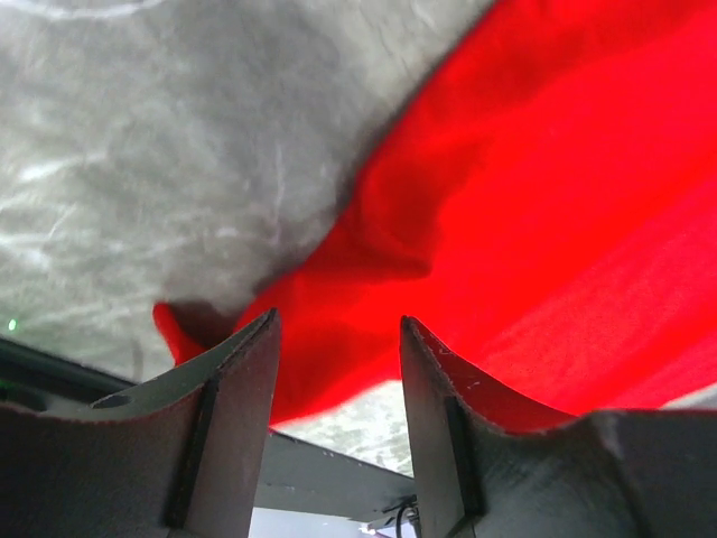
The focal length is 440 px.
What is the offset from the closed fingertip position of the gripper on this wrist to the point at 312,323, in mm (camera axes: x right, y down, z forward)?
(-13, 4, 40)

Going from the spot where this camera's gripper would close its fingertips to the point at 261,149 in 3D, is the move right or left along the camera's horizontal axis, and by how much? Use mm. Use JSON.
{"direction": "left", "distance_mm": 25}

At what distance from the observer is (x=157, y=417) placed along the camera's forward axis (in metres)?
0.062

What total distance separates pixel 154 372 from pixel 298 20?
0.614 ft

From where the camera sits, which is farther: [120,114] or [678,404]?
[678,404]

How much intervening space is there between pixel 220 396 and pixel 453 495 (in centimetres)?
4.7

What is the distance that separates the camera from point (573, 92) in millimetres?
141

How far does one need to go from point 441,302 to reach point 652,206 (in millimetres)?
107

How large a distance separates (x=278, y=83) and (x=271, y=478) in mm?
349

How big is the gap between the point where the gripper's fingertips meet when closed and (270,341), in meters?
0.027

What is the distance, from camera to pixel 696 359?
0.390 m

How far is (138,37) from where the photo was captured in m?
0.111

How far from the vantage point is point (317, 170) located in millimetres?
155

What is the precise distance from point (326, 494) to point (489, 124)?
0.438 meters

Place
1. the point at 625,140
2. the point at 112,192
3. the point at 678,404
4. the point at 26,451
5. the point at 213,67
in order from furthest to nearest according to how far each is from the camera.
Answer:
the point at 678,404, the point at 625,140, the point at 112,192, the point at 213,67, the point at 26,451

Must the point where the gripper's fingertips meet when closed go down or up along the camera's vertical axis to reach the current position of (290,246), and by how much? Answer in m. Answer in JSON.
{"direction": "up", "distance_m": 0.028}

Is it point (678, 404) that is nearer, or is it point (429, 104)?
point (429, 104)

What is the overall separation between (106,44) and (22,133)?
0.038m

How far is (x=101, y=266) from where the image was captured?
0.543 ft

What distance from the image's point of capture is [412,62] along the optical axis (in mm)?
133

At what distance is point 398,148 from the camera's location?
0.483 feet

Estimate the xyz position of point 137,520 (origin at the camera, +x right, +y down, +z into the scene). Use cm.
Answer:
(-3.1, 3.5, 6.1)

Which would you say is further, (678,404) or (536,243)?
(678,404)

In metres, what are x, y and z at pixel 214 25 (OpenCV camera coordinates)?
(-0.037, -0.064, 0.113)

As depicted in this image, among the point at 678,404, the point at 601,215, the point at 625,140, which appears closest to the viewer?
the point at 625,140

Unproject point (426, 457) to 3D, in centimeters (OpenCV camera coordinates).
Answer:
(1.5, 4.0, 9.4)

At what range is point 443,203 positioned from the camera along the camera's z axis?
0.518 ft
